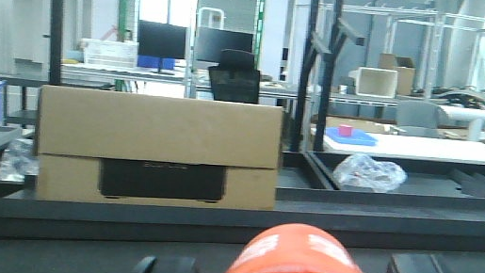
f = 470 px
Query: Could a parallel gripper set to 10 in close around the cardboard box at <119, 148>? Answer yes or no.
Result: Yes
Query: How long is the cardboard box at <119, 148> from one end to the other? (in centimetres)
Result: 46.0 cm
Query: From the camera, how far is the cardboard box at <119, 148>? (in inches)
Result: 35.8 in
